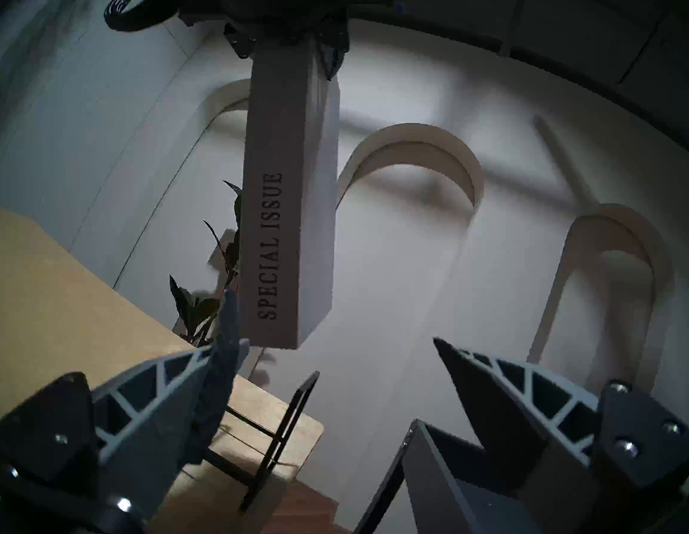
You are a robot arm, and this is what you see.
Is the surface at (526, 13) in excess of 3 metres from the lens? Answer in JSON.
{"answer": false}
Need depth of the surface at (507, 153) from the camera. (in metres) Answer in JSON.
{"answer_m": 1.58}
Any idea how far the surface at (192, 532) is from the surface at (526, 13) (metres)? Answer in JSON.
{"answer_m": 2.72}
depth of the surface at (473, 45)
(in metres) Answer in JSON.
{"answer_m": 1.88}
